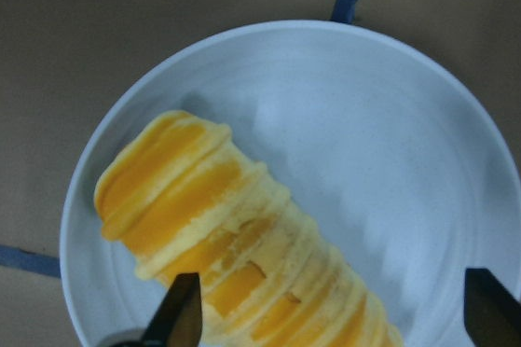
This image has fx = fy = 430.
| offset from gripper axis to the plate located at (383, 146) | 0.028 m to the right; 0.044 m up |
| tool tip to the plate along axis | 0.045 m |
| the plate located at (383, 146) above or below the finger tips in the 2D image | above |
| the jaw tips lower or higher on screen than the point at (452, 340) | higher |
